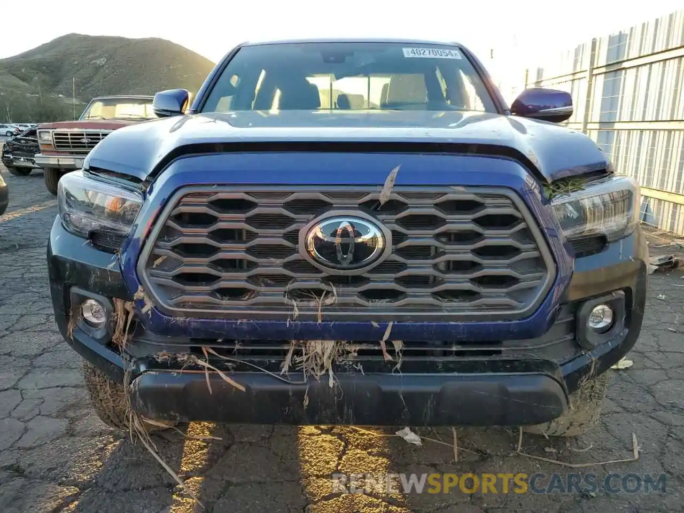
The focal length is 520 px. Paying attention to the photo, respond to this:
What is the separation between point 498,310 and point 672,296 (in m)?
3.74

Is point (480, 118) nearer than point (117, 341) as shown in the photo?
No

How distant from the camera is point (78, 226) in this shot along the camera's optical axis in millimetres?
1920

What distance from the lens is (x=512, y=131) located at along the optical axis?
2014 mm

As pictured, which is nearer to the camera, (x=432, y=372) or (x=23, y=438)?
(x=432, y=372)

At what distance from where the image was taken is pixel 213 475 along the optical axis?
7.24 feet

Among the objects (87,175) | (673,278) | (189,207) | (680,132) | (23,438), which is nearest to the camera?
(189,207)

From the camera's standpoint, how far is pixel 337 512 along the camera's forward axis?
2.00 m

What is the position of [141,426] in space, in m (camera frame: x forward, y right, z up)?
(2.02, -0.78, -0.66)

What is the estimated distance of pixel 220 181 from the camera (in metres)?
1.67

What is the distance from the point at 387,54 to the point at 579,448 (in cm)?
247

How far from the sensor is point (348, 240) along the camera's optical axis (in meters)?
1.64

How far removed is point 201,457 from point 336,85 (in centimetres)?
217

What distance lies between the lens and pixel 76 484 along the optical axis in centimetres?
214

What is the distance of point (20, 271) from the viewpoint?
5316 millimetres

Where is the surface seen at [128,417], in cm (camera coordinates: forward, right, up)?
(215, -88, -66)

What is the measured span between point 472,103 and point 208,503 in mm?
2430

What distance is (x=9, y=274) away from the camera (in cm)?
521

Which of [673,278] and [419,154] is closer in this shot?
[419,154]

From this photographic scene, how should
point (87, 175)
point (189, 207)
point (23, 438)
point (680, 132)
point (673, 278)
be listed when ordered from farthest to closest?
point (680, 132) > point (673, 278) > point (23, 438) > point (87, 175) > point (189, 207)

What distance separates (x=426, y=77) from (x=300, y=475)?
234 cm

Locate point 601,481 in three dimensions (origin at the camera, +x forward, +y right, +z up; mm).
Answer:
(2178, 1087, -944)

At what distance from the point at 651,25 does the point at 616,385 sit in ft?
20.1
